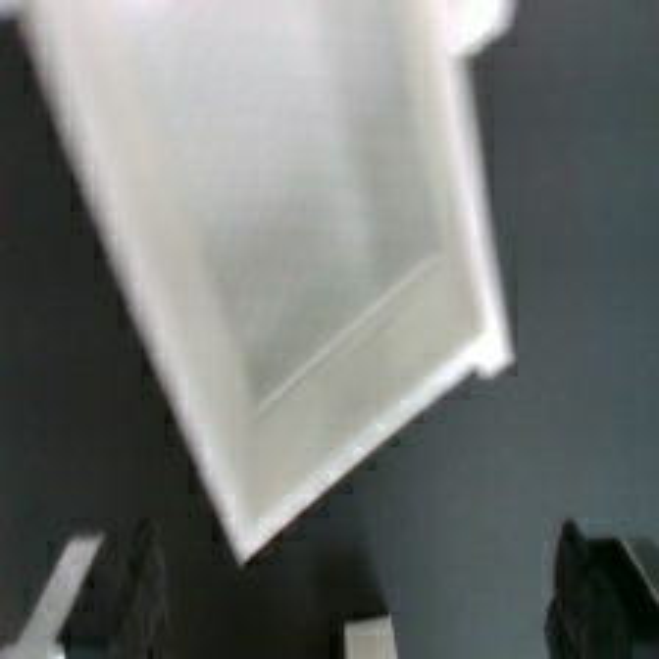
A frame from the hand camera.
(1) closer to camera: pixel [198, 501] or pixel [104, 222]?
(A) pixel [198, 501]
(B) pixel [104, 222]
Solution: (B)
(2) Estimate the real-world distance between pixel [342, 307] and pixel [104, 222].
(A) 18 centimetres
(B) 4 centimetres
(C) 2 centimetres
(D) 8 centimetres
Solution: (D)
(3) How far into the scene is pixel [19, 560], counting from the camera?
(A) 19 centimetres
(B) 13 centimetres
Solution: (A)
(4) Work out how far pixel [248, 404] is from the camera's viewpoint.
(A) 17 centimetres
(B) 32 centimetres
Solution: (A)
